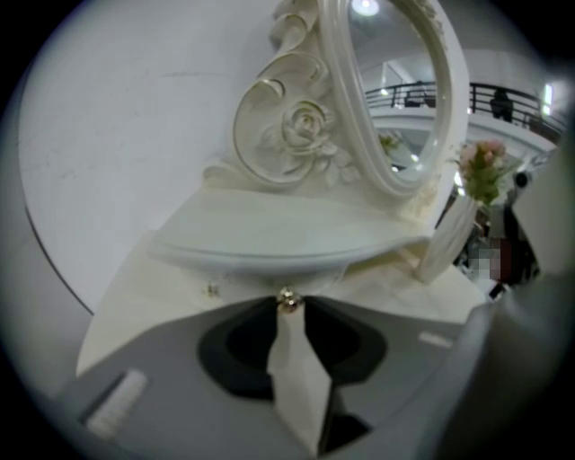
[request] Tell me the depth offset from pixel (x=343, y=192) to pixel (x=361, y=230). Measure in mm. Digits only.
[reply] -78
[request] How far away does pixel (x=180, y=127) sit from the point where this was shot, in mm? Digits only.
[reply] 128
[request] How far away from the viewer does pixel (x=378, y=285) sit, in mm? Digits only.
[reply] 202
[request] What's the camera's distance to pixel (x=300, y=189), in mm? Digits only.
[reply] 196
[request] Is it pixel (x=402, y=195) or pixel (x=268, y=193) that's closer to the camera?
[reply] pixel (x=268, y=193)
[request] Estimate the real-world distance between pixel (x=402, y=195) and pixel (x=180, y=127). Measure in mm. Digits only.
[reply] 443
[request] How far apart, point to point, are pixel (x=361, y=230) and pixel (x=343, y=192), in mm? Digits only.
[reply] 103
